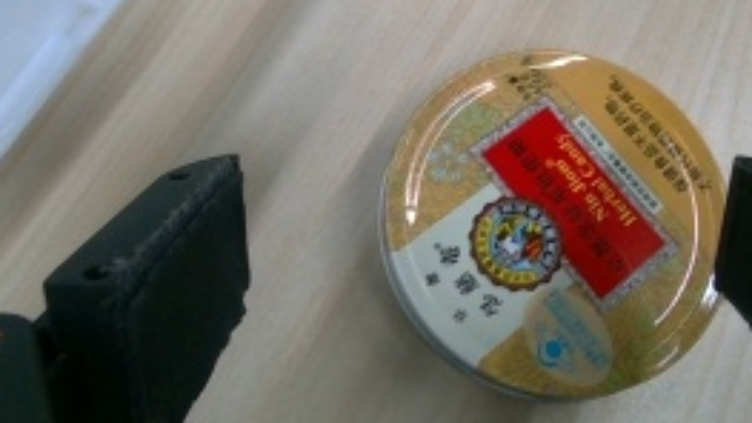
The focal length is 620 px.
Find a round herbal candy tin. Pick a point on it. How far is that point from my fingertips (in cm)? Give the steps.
Where the fingertips would meet: at (485, 187), depth ≈ 11.2 cm
Round herbal candy tin: at (553, 187), depth ≈ 12.3 cm
Ahead = object depth - fingertip depth = 12.3 - 11.2 = 1.1 cm
Right of the fingertips ≈ 1.4 cm
Down from the fingertips ≈ 0.1 cm
Total distance = √(ahead² + right² + down²) = √(1.1² + 1.4² + 0.1²) = 1.8 cm
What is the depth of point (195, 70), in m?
0.151
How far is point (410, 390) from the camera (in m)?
0.132
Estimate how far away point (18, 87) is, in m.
0.090
